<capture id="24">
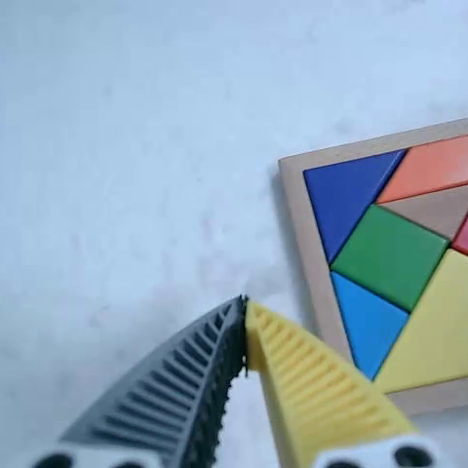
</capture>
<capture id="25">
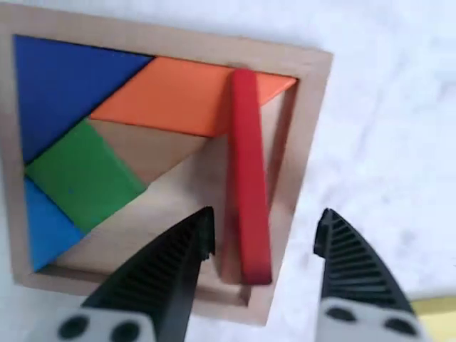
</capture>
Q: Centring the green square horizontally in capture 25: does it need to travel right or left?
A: Right.
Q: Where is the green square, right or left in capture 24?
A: Right.
